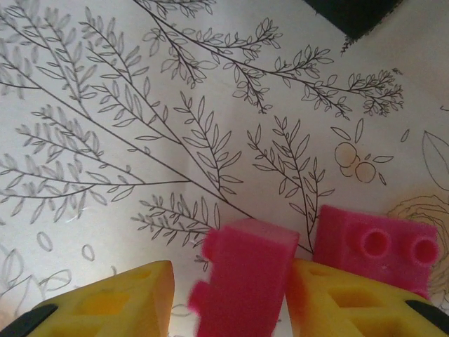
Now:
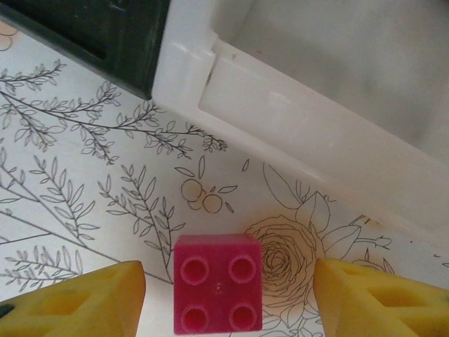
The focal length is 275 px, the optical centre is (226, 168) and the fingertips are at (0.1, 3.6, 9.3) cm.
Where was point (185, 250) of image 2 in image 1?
[367, 221]
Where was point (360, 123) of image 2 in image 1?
out of view
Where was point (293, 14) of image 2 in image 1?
out of view
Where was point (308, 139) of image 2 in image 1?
out of view
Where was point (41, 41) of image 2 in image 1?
out of view
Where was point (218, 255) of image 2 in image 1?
[398, 232]
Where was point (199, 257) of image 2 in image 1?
[381, 231]
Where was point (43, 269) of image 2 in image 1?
[178, 219]
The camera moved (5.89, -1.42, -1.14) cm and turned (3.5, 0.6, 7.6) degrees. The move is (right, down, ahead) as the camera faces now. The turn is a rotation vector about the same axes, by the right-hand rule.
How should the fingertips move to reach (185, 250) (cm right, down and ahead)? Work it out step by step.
Match in image 1: (367, 221)
Lens distortion: small
Without the rotation = (367, 221) rotated by (-3.5, -0.6, -7.6) degrees = (372, 219)
Disparity in x = 372 − 185 = 187 px
Pixels from centre = 372 − 226 = 146 px
Depth = (focal length × move right − pixels from centre × move ahead) ÷ disparity = (275 × 5.89 − 146 × (-1.14)) ÷ 187 = (1619.75 − (-166.44)) ÷ 187 = 1786.19 ÷ 187 = 9.6 cm
Right of the camera = (x − centre x) × depth ÷ focal length = (185 − 226) × 9.6 ÷ 275 = -1.4 cm
Down from the camera = (y − centre y) × depth ÷ focal length = (250 − 168) × 9.6 ÷ 275 = 2.9 cm
From the fingertips = (right, down, depth) − fingertips = (-1.4, 2.9, 9.6) − (0.1, 3.6, 9.3) = (-1.5, -0.7, 0.3) cm
Between the fingers? maybe
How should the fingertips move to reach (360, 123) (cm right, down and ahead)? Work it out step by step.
Match in image 1: out of view, so can't triangulate
Estimated depth ≈ 7.7 cm
Right of the camera = (x − centre x) × depth ÷ focal length = (360 − 226) × 7.7 ÷ 275 = 3.8 cm
Down from the camera = (y − centre y) × depth ÷ focal length = (123 − 168) × 7.7 ÷ 275 = -1.3 cm
From the fingertips = (right, down, depth) − fingertips = (3.8, -1.3, 7.7) − (0.1, 3.6, 9.3) = (3.7, -4.9, -1.6) cm
Between the fingers? no
